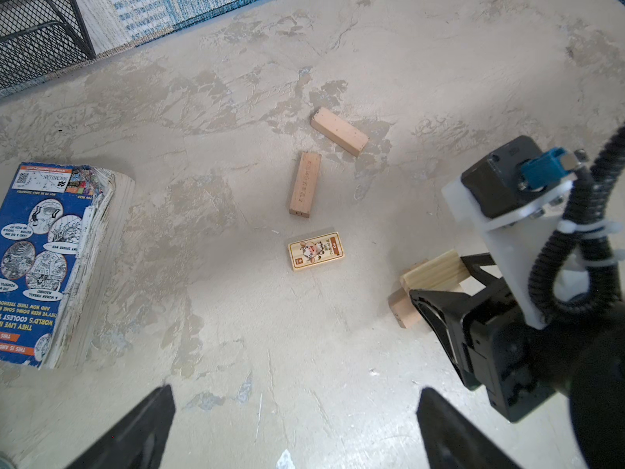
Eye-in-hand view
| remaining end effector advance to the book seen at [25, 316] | 14 centimeters |
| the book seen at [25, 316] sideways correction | left: 27 centimeters |
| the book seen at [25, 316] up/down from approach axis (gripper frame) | down: 11 centimeters |
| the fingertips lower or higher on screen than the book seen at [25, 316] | lower |
